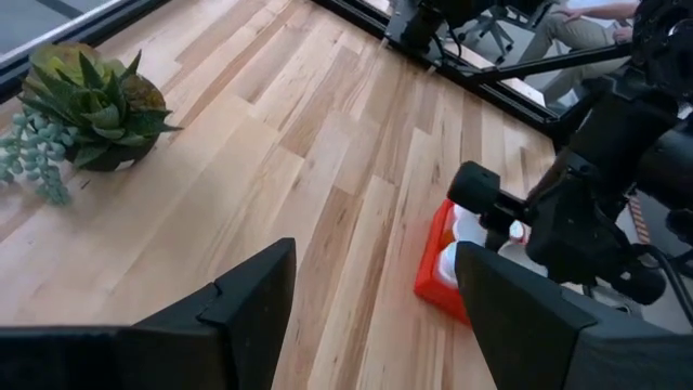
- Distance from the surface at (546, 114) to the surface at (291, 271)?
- Roughly 81 cm.
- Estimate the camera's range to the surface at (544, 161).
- Roughly 68 cm.
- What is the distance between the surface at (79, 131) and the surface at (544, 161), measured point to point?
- Roughly 72 cm.
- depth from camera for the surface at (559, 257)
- Roughly 26 cm.
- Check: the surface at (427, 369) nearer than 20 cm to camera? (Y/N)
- N.
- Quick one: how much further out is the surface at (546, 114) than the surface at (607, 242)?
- Roughly 50 cm.
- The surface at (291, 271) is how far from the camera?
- Roughly 10 cm.
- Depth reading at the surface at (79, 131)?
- Roughly 26 cm.
